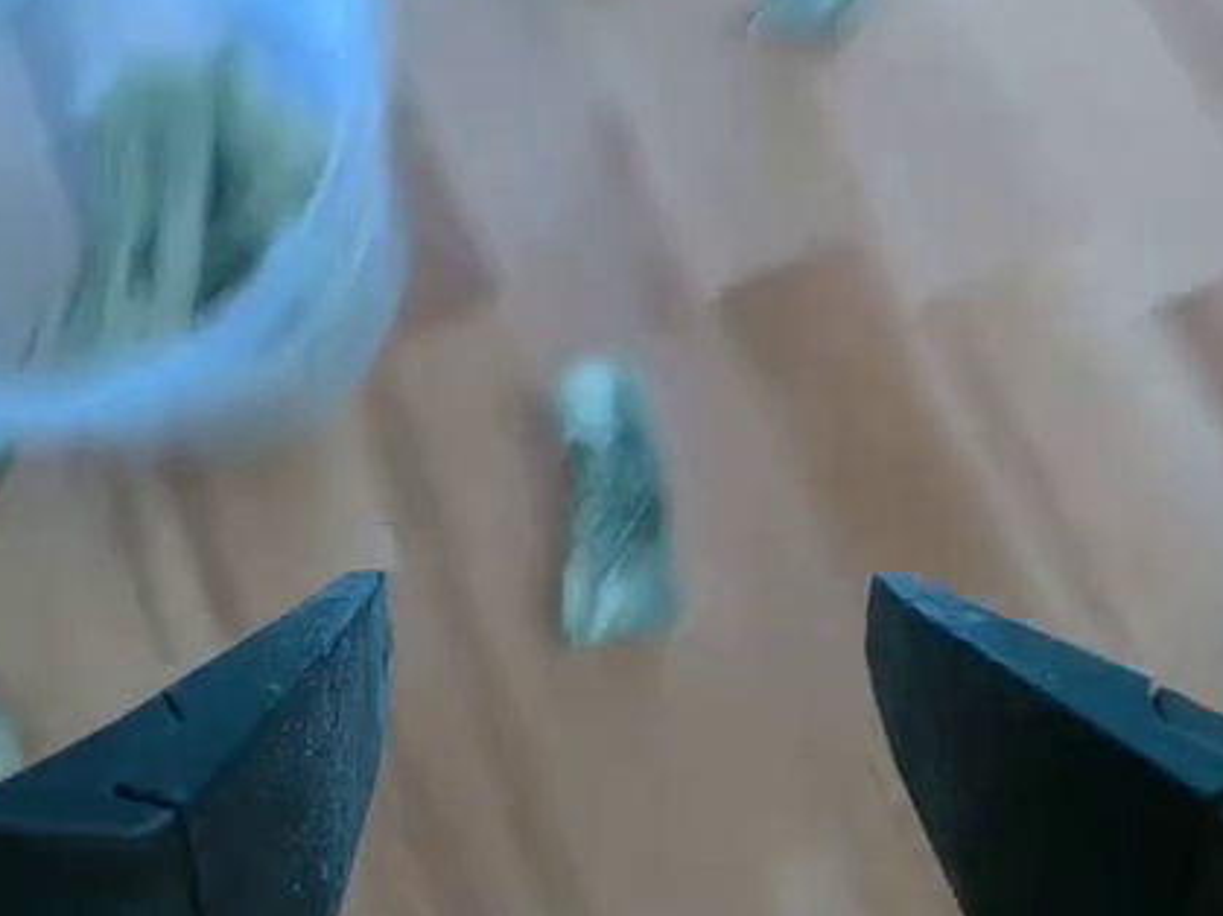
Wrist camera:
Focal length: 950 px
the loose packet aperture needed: 20 mm
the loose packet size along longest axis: 60 mm
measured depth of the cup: 233 mm
